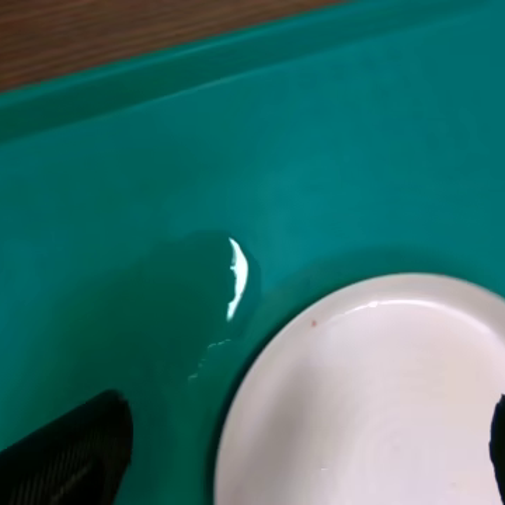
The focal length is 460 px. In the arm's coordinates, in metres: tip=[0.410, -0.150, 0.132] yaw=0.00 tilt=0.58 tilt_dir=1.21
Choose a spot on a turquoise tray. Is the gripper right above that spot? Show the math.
Turquoise tray: pixel (118, 212)
Where the gripper would land: (247, 343)
Offset right in the picture ≈ -0.063 m
Offset up in the picture ≈ 0.062 m
Picture right, in the arm's axes = (cos(yaw), sin(yaw)) = (cos(0.00), sin(0.00)) = (1.000, 0.000)
Picture up, in the arm's axes = (-sin(yaw), cos(yaw)) = (0.000, 1.000)
Move = offset right × picture right + offset up × picture up = -0.063 × (1.000, 0.000) + 0.062 × (0.000, 1.000) = (-0.063, 0.062) m
Target = tip + move = (0.410, -0.150) + (-0.063, 0.062) = (0.347, -0.088) m
Distance to move = √((-0.063)² + 0.062²) = 0.088 m
Lined up (within 0.02 m)? 0.088 ≥ 0.02, so no
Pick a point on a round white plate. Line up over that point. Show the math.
Round white plate: pixel (376, 383)
Where the gripper would land: (247, 343)
Offset right in the picture ≈ 0.067 m
Offset up in the picture ≈ -0.021 m
Picture right, in the arm's axes = (cos(yaw), sin(yaw)) = (cos(0.00), sin(0.00)) = (1.000, 0.000)
Picture up, in the arm's axes = (-sin(yaw), cos(yaw)) = (0.000, 1.000)
Move = offset right × picture right + offset up × picture up = 0.067 × (1.000, 0.000) + (-0.021) × (0.000, 1.000) = (0.067, -0.021) m
Target = tip + move = (0.410, -0.150) + (0.067, -0.021) = (0.477, -0.171) m
Distance to move = √(0.067² + (-0.021)²) = 0.070 m
Lined up before the move (within 0.02 m)? 0.070 ≥ 0.02, so no
